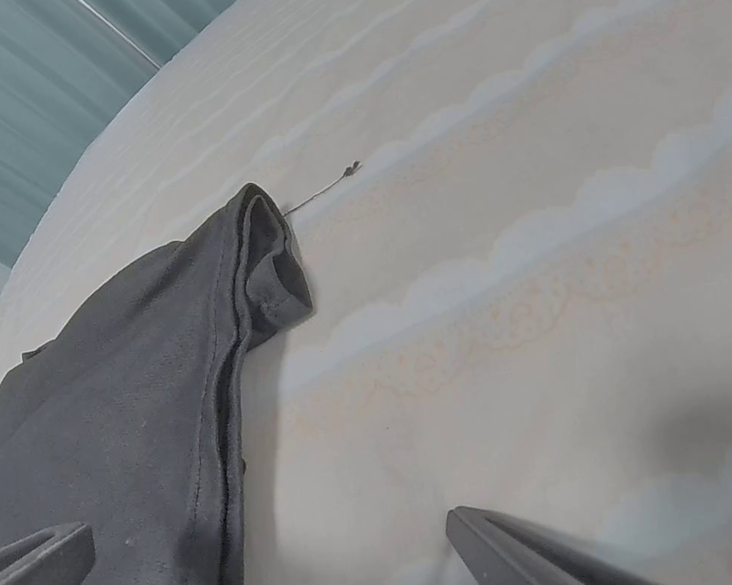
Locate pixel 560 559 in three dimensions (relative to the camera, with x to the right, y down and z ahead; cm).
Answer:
(4.0, 4.8, 6.4)

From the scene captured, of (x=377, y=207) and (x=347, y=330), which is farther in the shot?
(x=377, y=207)

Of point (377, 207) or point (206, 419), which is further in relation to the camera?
point (377, 207)

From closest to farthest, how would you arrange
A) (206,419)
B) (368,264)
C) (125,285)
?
1. (206,419)
2. (368,264)
3. (125,285)

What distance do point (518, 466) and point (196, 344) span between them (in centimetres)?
11.2

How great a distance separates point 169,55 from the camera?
50.20 inches

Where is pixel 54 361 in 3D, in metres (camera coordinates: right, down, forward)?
(-0.190, 0.040, 0.187)

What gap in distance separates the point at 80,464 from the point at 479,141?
211mm

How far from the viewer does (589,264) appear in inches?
3.88

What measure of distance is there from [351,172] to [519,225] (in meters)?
0.08

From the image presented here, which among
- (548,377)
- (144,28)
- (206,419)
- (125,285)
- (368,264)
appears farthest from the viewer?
(144,28)

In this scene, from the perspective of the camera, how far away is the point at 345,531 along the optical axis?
8.8 centimetres

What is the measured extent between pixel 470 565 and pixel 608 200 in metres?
0.10

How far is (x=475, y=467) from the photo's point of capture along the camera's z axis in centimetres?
8.5

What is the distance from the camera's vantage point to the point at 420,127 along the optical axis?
163 millimetres

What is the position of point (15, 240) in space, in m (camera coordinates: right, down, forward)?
(-1.977, -0.361, 1.652)

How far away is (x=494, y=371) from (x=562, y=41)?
0.14 metres

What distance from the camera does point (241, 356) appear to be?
12.5cm

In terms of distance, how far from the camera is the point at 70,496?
12.2 cm

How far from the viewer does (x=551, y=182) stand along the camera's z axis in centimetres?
11.7

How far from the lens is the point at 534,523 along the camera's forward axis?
2.86 inches

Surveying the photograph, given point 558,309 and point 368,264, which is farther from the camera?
point 368,264

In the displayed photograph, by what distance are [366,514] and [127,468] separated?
0.09m
